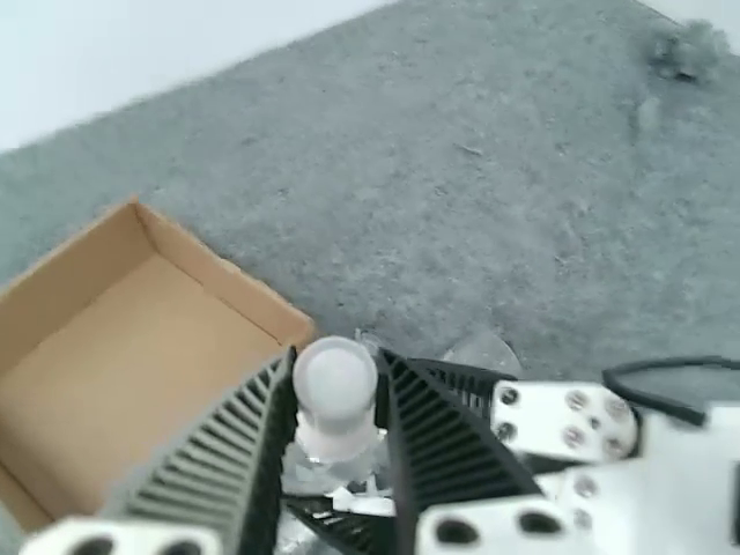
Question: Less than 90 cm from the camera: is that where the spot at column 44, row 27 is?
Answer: yes

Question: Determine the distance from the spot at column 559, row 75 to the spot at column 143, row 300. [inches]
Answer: 18 in

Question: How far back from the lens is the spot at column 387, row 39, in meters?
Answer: 0.55 m

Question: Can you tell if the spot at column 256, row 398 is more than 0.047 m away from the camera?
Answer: yes

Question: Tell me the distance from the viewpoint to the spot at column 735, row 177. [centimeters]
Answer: 46 cm

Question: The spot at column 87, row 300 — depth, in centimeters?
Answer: 38 cm

